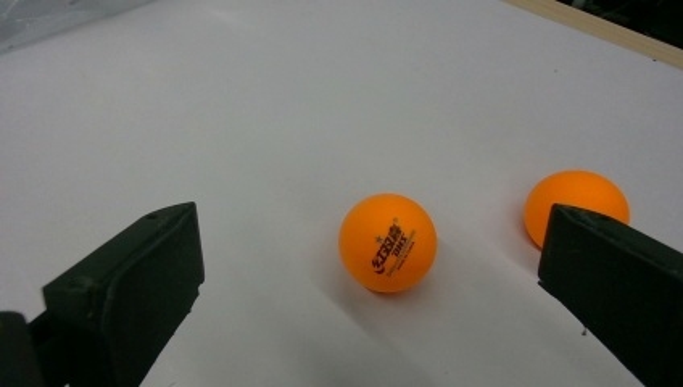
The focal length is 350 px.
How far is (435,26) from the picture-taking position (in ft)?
0.910

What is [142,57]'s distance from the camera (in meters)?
0.235

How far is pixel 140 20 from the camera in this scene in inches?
10.27

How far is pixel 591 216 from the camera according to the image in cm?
8.0

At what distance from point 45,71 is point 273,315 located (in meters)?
0.219

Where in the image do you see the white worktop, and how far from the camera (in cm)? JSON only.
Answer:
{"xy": [322, 104], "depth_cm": 21.8}

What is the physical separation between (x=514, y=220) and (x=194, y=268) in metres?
0.155

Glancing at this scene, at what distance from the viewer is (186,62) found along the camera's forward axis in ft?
0.770

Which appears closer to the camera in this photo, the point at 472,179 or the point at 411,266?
the point at 411,266

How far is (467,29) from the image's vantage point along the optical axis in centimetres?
27.7

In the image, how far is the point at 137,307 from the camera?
0.061m

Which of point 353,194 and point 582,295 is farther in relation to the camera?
point 353,194

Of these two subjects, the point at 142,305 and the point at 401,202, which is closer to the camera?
the point at 142,305

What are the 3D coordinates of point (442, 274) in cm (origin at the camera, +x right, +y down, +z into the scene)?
(4.6, 3.7, 15.7)

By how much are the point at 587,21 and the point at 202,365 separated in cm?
42.7

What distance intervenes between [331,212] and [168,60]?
16.1 cm

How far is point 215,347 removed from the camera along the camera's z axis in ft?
0.443

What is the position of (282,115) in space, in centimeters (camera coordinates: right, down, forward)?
(-3.5, -4.7, 21.0)
